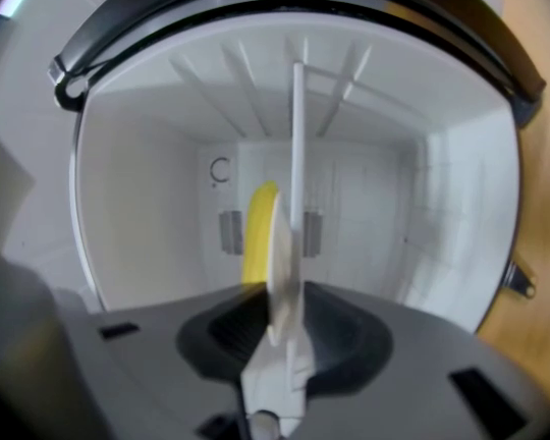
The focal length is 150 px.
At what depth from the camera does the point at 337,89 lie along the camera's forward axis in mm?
95

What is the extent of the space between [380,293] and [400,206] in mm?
190

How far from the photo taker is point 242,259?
11.49 inches

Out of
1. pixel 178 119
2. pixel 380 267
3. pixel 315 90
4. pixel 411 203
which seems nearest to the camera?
pixel 315 90

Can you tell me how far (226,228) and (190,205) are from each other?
77mm

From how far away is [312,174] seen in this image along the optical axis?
24.3 cm

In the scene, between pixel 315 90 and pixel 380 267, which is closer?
pixel 315 90

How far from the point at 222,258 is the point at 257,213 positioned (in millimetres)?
192

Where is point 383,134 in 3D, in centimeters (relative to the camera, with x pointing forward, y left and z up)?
(17.0, -15.5, 12.1)

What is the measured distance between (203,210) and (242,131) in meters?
0.16

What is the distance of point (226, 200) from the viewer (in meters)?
0.27

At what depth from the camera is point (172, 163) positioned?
0.634 feet

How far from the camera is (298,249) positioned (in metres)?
0.11

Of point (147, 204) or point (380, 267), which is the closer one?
point (147, 204)

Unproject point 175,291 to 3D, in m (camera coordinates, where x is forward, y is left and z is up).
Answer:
(0.206, 0.154, -0.112)

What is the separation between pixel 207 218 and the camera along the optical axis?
281 millimetres

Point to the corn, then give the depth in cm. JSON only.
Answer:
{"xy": [260, 232], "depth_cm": 14.2}

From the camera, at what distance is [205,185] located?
268 mm
